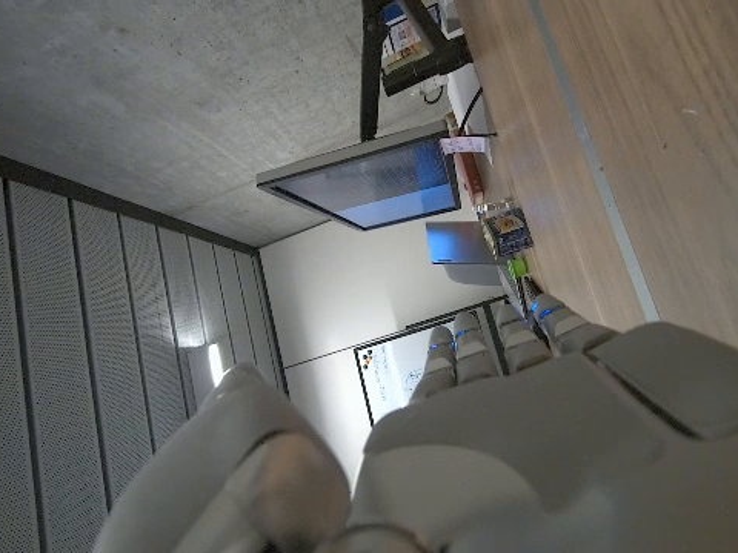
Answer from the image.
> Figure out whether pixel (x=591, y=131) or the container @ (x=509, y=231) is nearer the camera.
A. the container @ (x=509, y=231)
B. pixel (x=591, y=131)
B
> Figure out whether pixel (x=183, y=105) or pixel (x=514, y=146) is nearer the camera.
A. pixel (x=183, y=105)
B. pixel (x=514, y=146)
B
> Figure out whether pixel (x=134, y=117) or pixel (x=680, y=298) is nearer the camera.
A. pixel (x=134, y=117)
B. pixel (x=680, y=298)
B
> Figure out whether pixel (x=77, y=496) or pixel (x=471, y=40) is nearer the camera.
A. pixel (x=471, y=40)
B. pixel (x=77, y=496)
A
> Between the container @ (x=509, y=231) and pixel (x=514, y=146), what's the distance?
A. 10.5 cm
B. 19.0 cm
B
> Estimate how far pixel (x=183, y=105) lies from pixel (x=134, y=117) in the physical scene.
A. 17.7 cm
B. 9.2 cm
A
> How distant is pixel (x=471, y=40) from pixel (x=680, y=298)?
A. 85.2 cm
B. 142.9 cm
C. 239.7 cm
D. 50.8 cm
D
